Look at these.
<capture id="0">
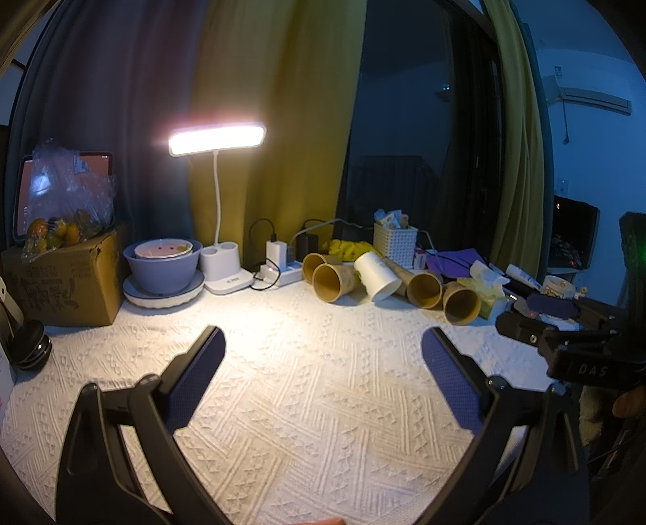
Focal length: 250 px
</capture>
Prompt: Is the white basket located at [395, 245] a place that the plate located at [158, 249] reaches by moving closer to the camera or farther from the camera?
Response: Farther

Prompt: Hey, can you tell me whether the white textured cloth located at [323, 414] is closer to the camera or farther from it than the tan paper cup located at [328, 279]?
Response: Closer

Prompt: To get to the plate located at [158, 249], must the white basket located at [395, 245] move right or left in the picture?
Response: Left

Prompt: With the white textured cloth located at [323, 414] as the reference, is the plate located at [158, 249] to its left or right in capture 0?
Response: Left

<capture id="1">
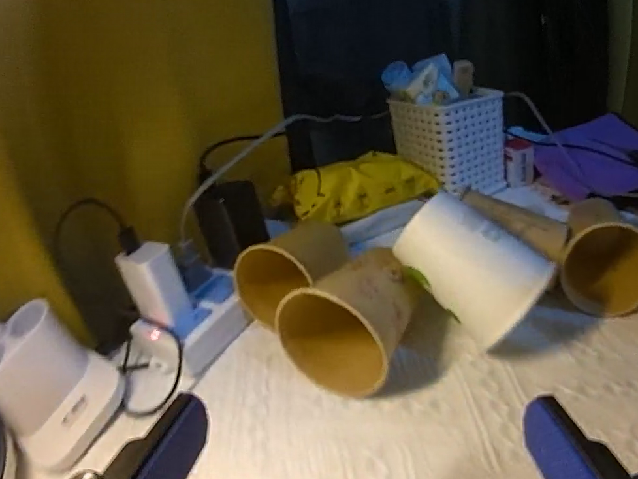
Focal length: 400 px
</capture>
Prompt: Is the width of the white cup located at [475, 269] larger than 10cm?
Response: No

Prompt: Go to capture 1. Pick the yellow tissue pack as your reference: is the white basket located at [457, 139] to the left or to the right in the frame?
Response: Right

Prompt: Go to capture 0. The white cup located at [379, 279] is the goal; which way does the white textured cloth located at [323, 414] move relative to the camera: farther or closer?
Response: Farther

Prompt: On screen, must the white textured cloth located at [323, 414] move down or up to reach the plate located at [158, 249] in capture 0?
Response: Up

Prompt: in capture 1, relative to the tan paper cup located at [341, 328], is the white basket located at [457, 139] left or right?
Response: Right

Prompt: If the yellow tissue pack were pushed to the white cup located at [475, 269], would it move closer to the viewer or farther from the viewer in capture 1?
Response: Closer

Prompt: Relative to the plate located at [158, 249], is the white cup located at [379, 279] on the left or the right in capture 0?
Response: Right

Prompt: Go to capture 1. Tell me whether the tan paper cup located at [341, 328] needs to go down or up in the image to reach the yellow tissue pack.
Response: Up

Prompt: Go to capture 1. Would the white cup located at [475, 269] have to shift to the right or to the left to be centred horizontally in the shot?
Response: Left

